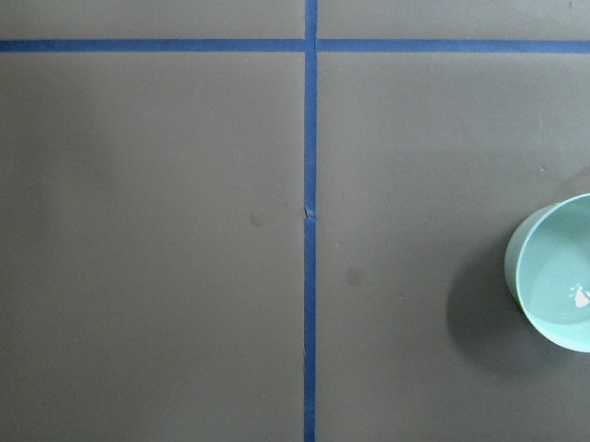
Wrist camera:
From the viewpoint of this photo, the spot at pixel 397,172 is 14.1 inches away.
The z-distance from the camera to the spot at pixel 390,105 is 13.9 inches.
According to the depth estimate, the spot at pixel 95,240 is 14.2 inches from the camera.
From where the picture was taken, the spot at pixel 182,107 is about 13.9 inches away.
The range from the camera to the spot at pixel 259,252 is 14.3 inches.
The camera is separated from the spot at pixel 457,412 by 14.7 inches.
